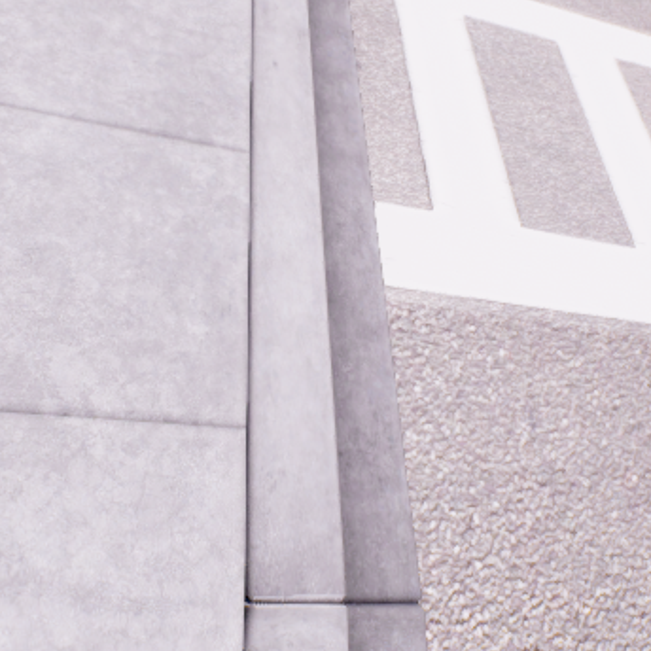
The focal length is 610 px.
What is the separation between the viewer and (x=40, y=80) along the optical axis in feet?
7.92

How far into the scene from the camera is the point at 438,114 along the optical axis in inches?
147

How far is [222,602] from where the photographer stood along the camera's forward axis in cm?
199

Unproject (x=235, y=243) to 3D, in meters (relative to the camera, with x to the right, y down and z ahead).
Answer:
(-0.38, -0.36, 2.48)

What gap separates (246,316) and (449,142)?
78.3 inches

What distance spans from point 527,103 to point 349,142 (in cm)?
163

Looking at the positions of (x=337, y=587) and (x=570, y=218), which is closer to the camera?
(x=337, y=587)

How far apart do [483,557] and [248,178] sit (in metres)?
1.84

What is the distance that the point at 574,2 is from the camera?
4.99 metres

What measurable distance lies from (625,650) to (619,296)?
1767 millimetres

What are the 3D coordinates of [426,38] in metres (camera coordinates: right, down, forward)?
(0.70, -2.00, 4.02)

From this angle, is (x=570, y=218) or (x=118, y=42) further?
(x=570, y=218)

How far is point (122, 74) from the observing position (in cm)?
259

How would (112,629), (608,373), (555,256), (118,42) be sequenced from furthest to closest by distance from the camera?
(555,256) → (608,373) → (118,42) → (112,629)

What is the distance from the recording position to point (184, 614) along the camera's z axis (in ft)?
6.34

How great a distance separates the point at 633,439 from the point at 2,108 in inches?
130

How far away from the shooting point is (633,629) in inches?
112

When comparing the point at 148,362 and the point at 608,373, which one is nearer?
the point at 148,362

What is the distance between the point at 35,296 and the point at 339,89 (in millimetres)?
2135

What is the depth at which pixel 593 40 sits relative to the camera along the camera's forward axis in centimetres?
483

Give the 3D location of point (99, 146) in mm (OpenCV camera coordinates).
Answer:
(-964, -762, 2404)

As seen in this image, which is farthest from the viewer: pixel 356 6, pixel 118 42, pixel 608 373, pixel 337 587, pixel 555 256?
pixel 356 6

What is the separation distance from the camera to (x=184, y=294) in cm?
231
